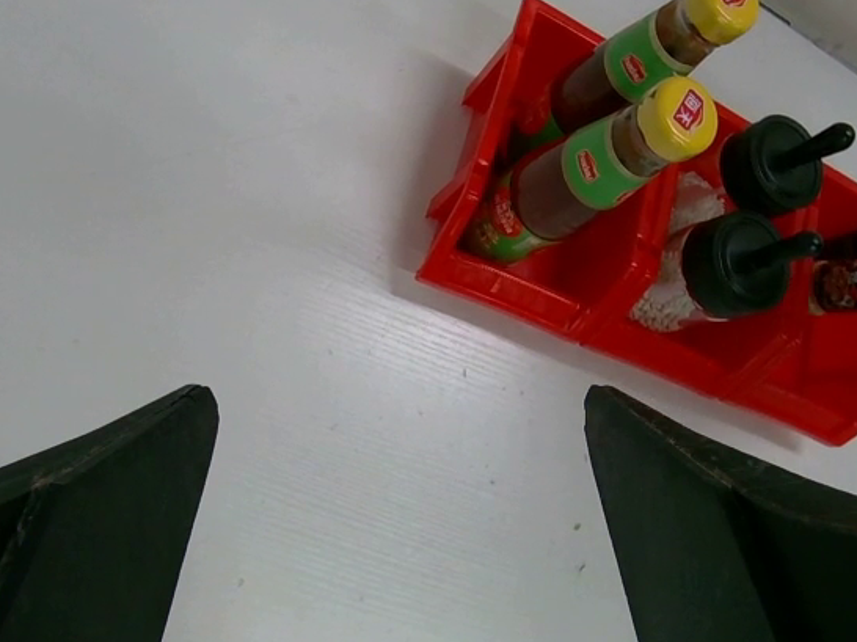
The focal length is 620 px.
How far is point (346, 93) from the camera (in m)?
0.401
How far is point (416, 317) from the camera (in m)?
0.395
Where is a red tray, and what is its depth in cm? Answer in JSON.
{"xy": [773, 361], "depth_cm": 40.7}
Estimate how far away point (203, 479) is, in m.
0.143
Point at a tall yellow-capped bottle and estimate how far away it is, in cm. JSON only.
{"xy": [713, 11], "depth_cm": 26.6}
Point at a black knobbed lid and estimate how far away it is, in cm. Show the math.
Location: (769, 164)
Edge pixels: (779, 214), (791, 120)
Apparent size = √((791 - 779)² + (214 - 120)²) = 95 px
Actual size ≈ 6.0 cm
Distance = focal length · actual size / apparent size = 620 · 6.0 / 95 = 39.2 cm
